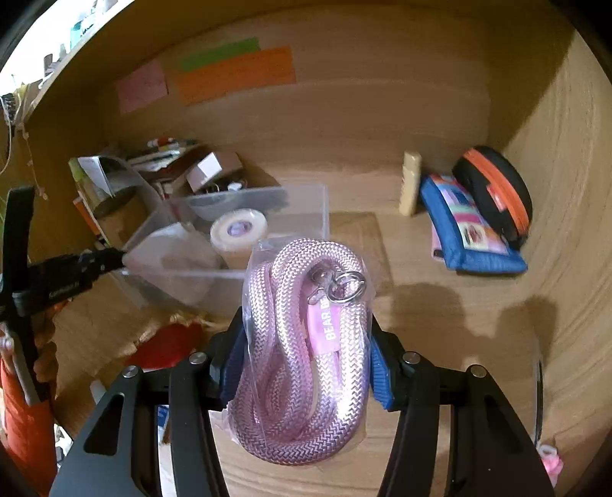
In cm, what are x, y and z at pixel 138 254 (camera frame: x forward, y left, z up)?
(20.2, 16.9, 0.1)

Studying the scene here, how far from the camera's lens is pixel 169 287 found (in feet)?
0.722

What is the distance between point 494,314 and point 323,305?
0.235m

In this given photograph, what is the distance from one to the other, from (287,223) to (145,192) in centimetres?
24.8

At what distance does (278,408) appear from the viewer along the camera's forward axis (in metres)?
0.080

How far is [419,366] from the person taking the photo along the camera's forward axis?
0.067 metres

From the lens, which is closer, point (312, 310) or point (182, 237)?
point (312, 310)

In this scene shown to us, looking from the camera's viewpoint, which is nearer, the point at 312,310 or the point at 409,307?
the point at 312,310

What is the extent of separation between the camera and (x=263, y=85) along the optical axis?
0.295 metres

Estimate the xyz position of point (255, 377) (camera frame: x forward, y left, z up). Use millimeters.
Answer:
(85, 19, -49)

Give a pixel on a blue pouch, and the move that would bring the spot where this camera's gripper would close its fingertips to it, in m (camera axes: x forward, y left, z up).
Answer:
(467,229), offset (0.088, -0.184, 0.065)

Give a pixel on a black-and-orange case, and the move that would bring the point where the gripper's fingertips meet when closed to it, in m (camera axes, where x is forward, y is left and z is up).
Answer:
[497,191], offset (0.063, -0.220, 0.108)

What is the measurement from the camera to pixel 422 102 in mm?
266

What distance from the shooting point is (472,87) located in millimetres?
220

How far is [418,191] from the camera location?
31.5cm

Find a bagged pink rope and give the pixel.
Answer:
(302,344)

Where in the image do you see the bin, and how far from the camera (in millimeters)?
(306,207), 316 millimeters

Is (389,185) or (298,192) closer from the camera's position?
(298,192)

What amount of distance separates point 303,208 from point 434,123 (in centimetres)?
24.9

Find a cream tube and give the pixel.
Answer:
(409, 184)

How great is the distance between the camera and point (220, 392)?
0.062 metres

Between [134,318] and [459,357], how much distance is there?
0.385 m
